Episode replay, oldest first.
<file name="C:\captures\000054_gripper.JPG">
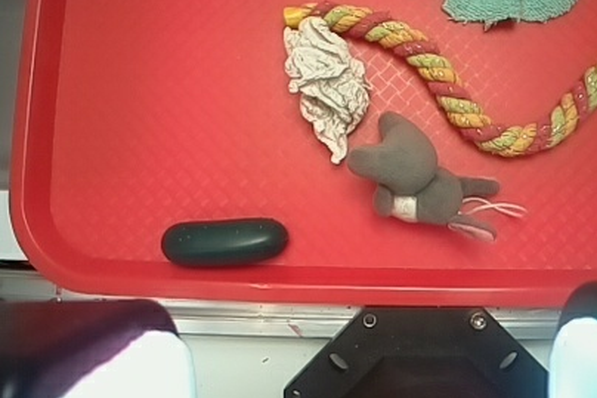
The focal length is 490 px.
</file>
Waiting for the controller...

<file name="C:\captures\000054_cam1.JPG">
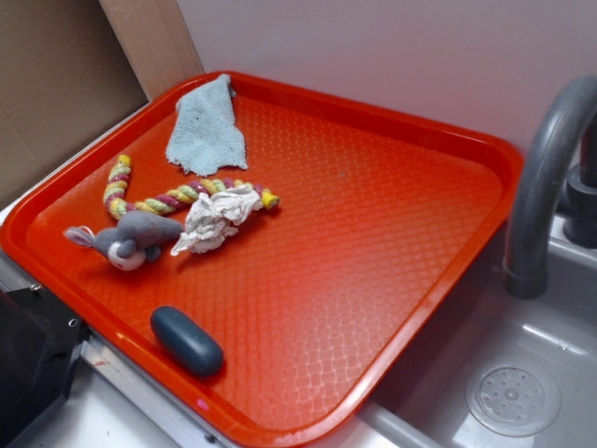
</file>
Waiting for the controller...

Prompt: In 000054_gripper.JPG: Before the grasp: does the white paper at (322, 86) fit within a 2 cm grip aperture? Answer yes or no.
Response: no

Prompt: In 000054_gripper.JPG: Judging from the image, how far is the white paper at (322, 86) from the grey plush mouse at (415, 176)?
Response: roughly 6.8 cm

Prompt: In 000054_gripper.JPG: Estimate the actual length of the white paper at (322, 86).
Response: My estimate is 6.3 cm.

